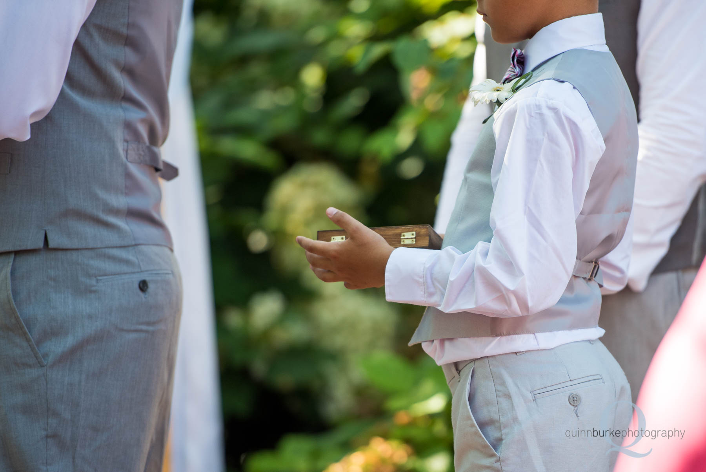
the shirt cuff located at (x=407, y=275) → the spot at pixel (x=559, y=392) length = 0.8 feet
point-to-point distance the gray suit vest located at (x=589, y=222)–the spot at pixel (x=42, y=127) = 2.5 feet
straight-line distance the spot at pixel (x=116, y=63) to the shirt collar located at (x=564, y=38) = 2.1 feet
